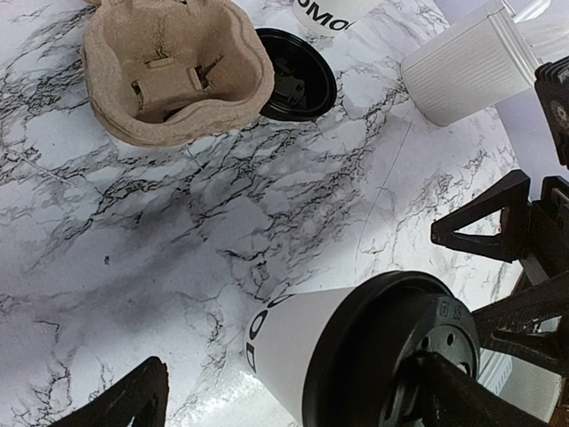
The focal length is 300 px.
Suppose the black lid at column 305, row 92 stays put and the brown pulp cup carrier at column 179, row 71 is blown away from it. Would the brown pulp cup carrier at column 179, row 71 drift to the right in the photo?
No.

Does nudging the black lid at column 305, row 92 toward the left edge of the picture mean closing in on the brown pulp cup carrier at column 179, row 71 sideways?
Yes.

